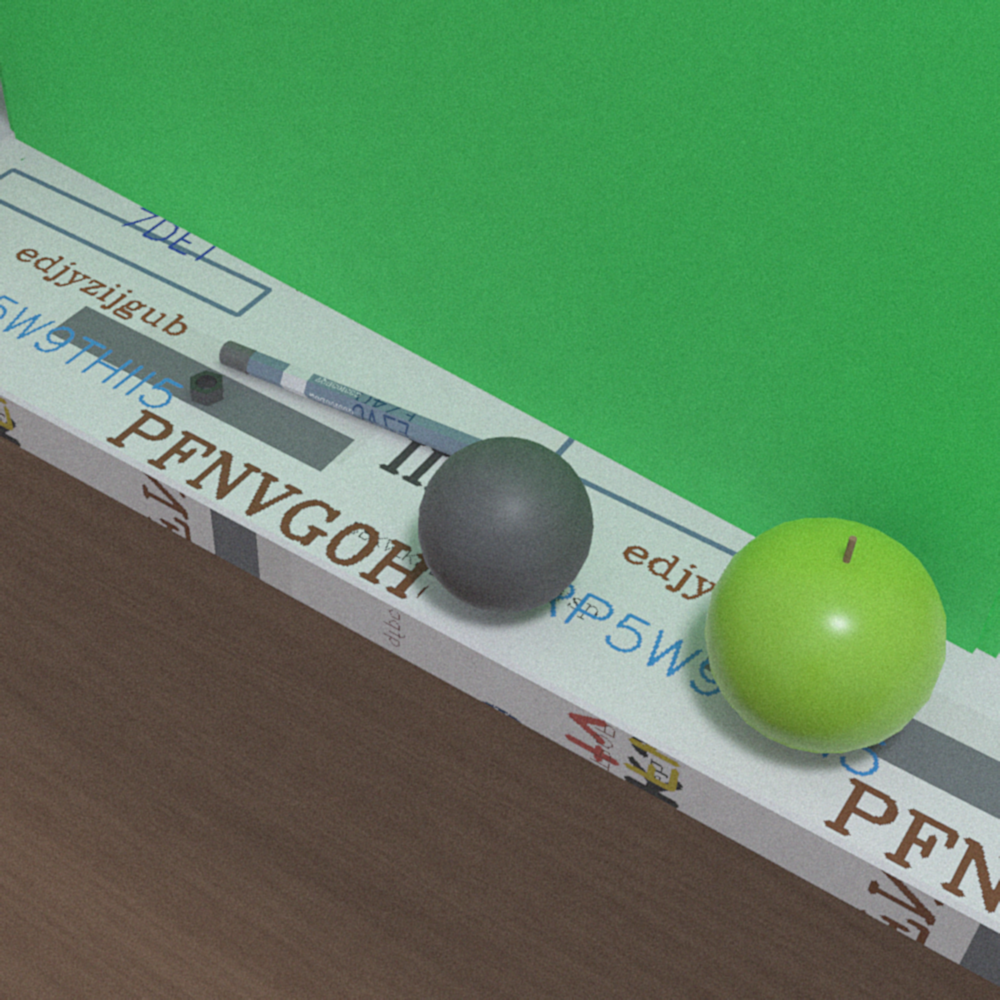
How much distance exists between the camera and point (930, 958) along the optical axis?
1.212m

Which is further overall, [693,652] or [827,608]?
[693,652]

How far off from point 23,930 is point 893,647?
0.892m

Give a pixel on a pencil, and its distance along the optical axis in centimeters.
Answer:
[344,398], 63.3 centimeters

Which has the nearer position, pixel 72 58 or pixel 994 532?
pixel 994 532

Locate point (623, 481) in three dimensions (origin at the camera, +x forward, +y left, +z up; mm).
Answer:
(621, -48, 7)

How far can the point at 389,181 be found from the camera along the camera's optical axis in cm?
61.7

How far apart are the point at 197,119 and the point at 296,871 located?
2.376 ft

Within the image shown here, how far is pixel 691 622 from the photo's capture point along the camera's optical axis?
572 mm

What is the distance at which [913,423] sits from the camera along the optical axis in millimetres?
526

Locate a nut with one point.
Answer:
(206, 382)

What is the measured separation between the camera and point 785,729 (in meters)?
0.504

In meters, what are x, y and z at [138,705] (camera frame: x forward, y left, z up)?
(1.341, 0.303, -0.172)

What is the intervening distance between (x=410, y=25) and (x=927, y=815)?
0.322 m

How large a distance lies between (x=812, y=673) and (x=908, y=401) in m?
0.099

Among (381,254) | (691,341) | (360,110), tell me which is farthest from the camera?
(381,254)

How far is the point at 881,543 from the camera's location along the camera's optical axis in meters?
0.508

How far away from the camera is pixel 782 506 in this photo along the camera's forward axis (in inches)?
23.03

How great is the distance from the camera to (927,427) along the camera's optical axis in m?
0.523
